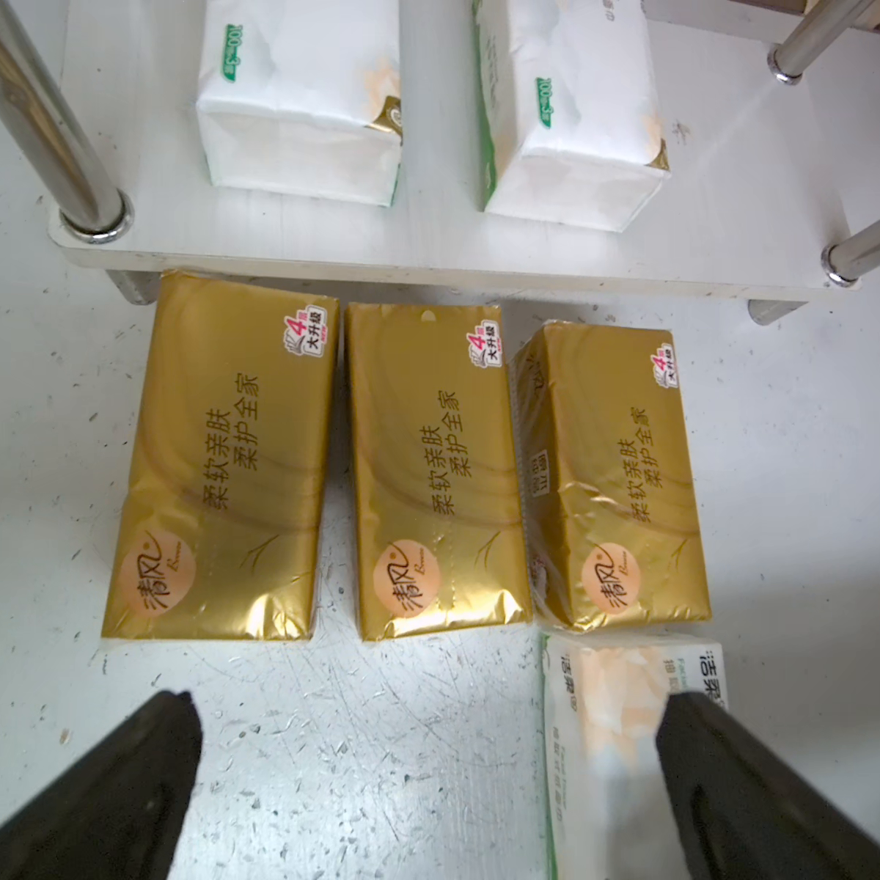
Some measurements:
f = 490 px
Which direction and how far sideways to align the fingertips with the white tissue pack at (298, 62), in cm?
5.6 centimeters left
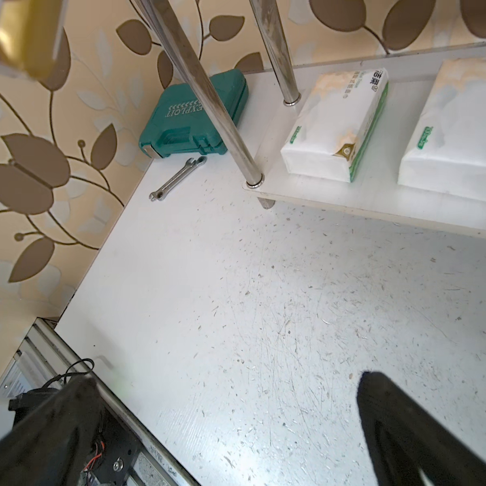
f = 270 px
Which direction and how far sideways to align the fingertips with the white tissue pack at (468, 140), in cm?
22.7 centimeters right
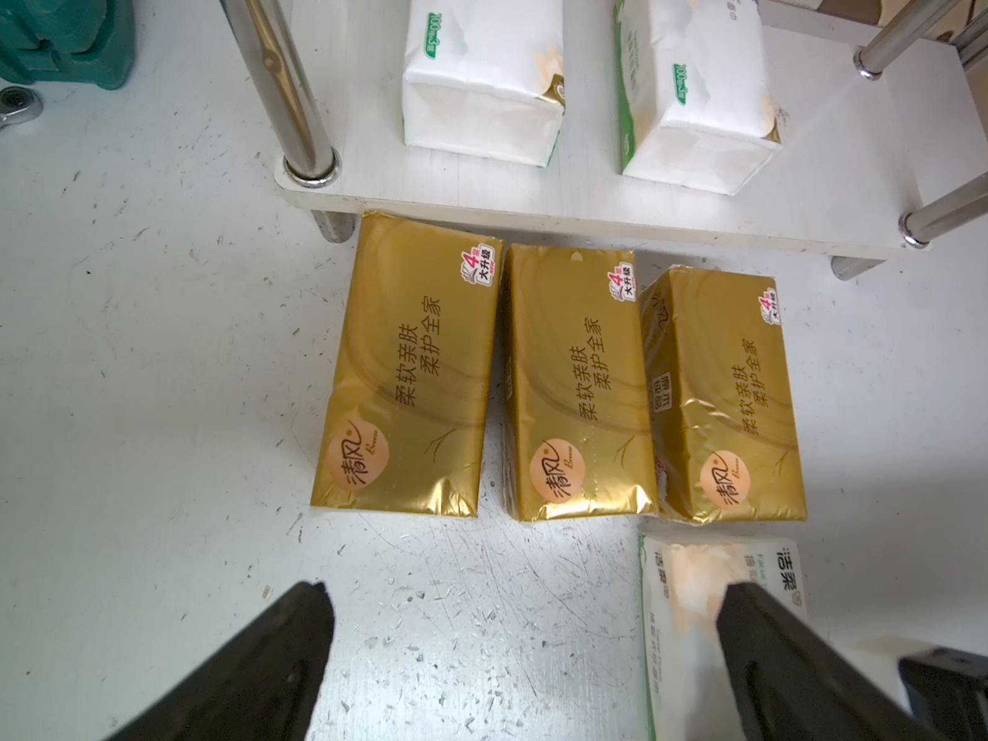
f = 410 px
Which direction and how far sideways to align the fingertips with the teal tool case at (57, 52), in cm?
30.0 centimeters left
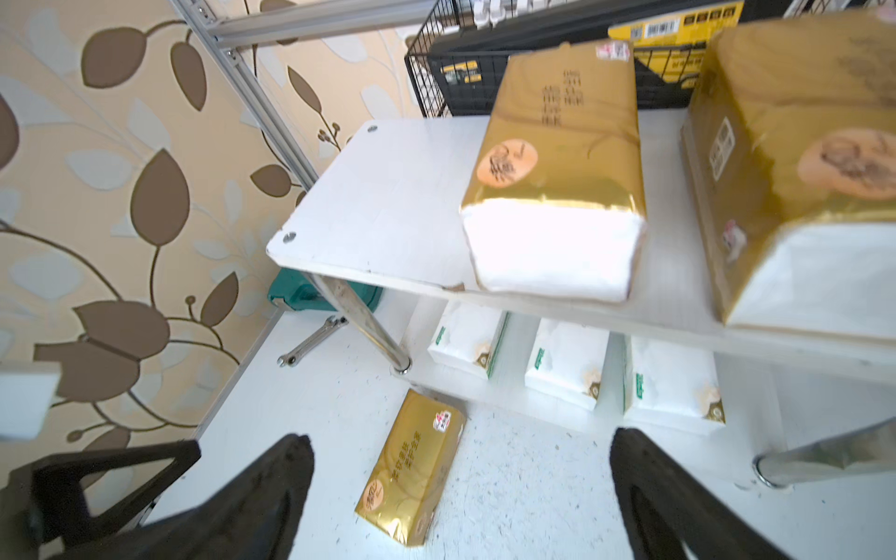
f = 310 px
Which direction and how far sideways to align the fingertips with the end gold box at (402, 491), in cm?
6.7 centimeters left
